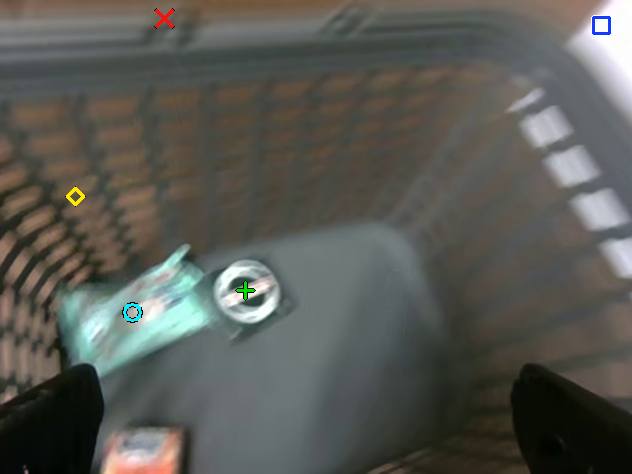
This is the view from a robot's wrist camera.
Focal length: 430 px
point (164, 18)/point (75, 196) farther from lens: Point (75, 196)
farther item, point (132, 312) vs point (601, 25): Point (601, 25)
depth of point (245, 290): 38.8 centimeters
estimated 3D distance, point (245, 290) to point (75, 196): 16.0 centimeters
